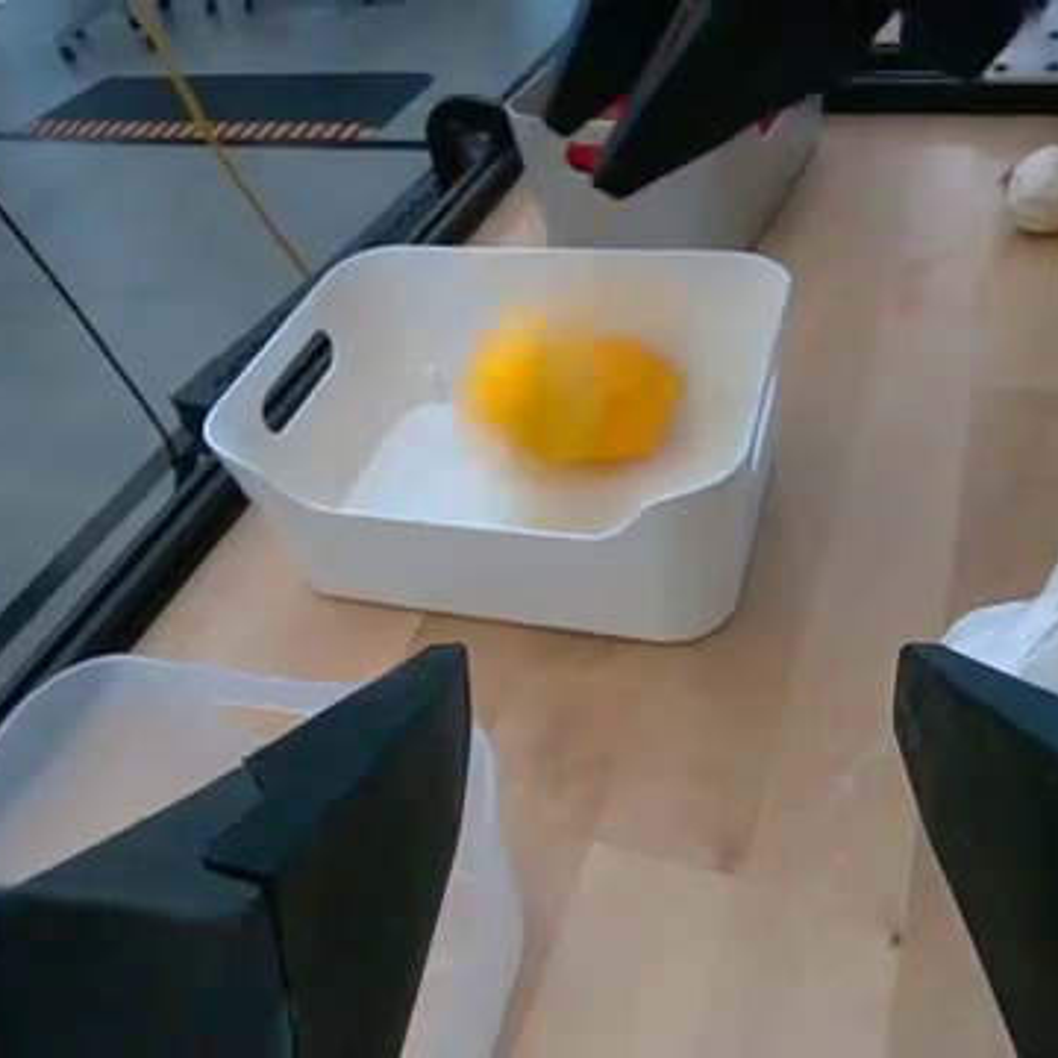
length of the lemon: 3.5in
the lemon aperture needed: 2.2in
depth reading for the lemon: 15.0in
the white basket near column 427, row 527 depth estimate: 12.6in
